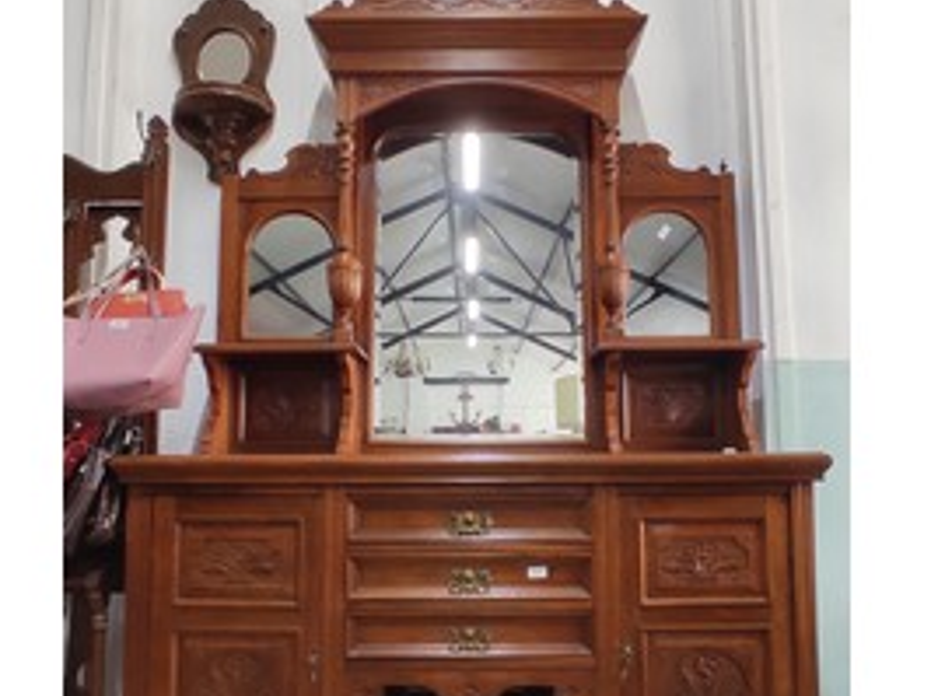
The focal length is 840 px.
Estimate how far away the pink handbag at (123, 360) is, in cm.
155.8
